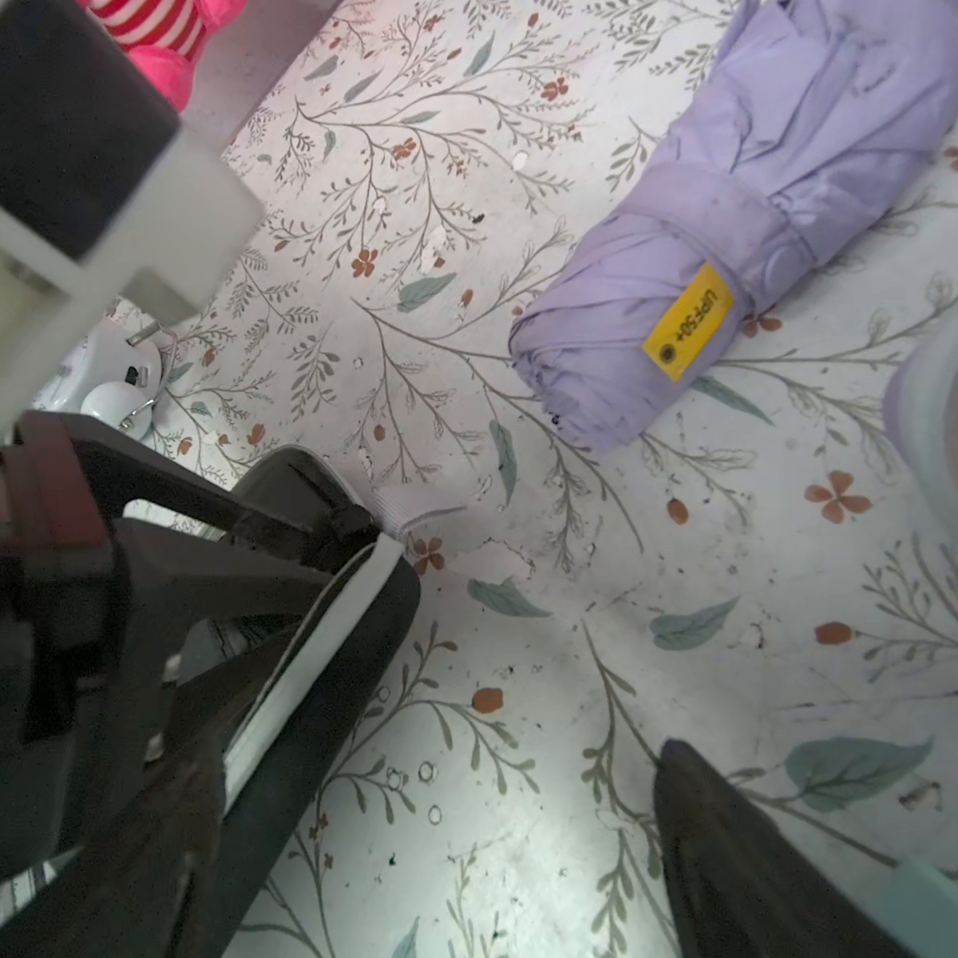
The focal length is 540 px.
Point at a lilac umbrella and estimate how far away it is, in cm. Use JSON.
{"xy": [747, 241], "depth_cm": 15.4}
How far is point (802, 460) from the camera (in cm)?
16.2
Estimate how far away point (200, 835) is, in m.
0.088
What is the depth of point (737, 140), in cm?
15.7
